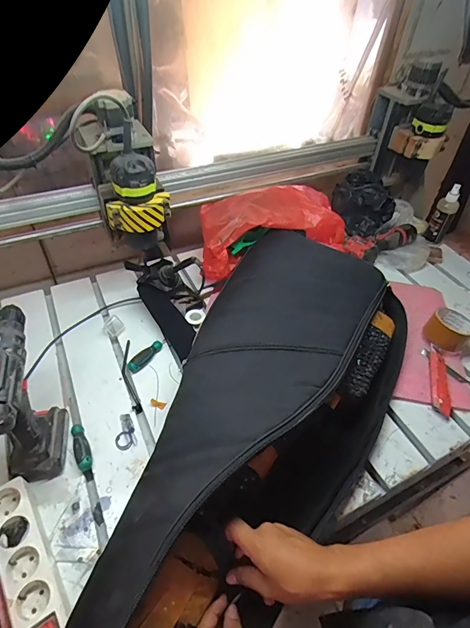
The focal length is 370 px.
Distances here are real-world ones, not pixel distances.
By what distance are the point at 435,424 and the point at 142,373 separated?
55.0 centimetres

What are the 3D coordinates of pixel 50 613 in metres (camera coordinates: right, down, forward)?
(-0.220, 0.356, 0.445)

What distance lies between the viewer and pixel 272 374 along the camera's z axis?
54.2cm

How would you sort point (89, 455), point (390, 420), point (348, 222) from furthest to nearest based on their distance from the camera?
point (348, 222) → point (390, 420) → point (89, 455)

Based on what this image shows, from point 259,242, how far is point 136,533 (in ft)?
2.042

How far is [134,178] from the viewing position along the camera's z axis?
24.93 inches

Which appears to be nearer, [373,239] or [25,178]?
[373,239]

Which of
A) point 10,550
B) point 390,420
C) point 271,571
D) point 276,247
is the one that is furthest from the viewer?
point 276,247

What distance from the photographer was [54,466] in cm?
57.6

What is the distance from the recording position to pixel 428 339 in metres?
0.779

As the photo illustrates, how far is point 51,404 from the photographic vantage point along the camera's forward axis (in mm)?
671

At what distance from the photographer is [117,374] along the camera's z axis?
71.3 cm

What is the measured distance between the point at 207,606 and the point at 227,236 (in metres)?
0.615

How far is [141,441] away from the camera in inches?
24.72

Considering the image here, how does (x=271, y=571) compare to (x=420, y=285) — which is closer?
(x=271, y=571)

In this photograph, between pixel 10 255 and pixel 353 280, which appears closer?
pixel 353 280

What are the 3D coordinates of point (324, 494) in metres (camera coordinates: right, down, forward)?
(0.138, 0.280, 0.580)

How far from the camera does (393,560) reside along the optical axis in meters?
0.384

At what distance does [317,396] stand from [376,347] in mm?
219

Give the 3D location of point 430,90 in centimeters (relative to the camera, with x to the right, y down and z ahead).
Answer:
(46.1, -52.5, 87.6)

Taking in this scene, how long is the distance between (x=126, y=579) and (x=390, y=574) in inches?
10.57

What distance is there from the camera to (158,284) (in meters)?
0.806

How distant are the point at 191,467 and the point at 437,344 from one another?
1.882ft
